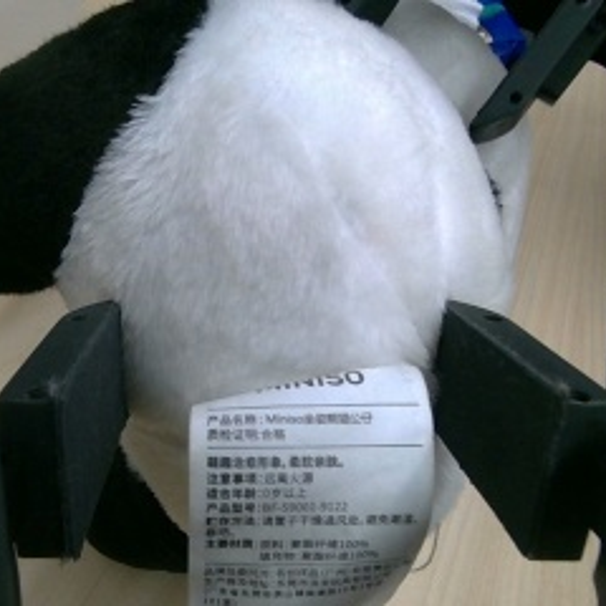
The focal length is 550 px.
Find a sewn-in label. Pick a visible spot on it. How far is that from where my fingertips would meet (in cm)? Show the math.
Where the fingertips would meet: pixel (279, 334), depth: about 11.2 cm
Sewn-in label: pixel (309, 475), depth: about 7.6 cm
Ahead = object depth - fingertip depth = 7.6 - 11.2 = -3.6 cm
Right of the fingertips: about 0.1 cm
Down from the fingertips: about 1.8 cm
Total distance = sqrt(ahead^2 + right^2 + down^2) = sqrt((-3.6)^2 + 0.1^2 + 1.8^2) = 4.0 cm
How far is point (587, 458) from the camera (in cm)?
6.5
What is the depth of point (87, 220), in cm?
11.1
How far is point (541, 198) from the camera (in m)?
0.333
